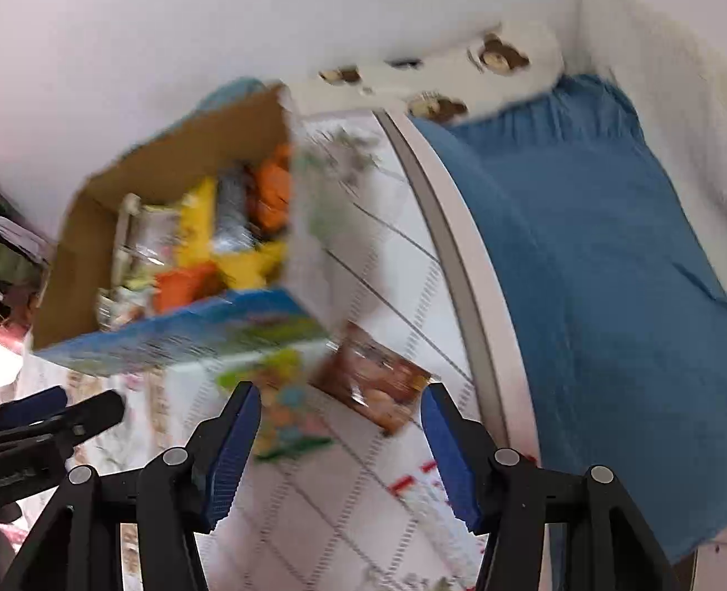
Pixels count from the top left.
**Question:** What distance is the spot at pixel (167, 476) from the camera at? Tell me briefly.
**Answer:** Close to 0.063 metres.

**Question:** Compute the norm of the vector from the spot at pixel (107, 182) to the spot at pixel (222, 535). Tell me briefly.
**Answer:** About 0.494 metres, straight-line.

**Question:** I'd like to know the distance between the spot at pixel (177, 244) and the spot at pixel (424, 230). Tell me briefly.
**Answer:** Just about 0.293 metres.

